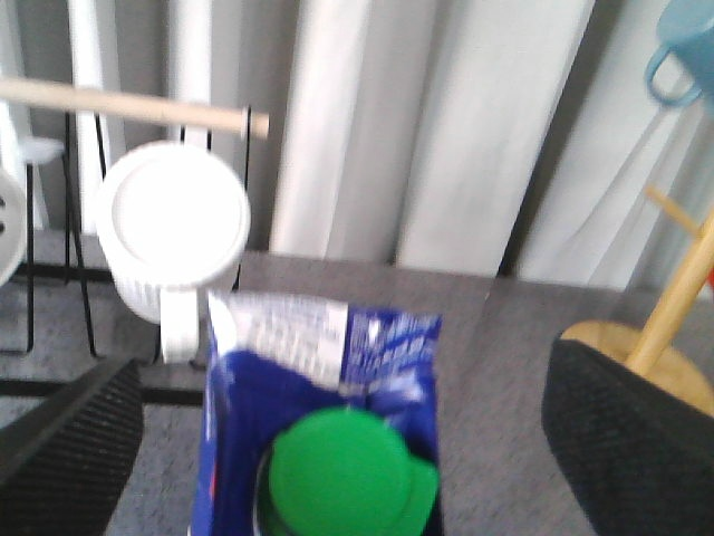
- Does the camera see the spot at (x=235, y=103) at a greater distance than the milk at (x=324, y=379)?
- yes
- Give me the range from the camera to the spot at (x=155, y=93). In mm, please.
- That's 476 mm.
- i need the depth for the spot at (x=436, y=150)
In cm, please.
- 52.8 cm, roughly.
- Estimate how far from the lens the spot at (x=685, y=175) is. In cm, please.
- The spot at (x=685, y=175) sits about 53.6 cm away.
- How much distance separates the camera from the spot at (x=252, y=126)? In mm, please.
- It's 354 mm away.
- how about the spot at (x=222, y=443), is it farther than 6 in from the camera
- no
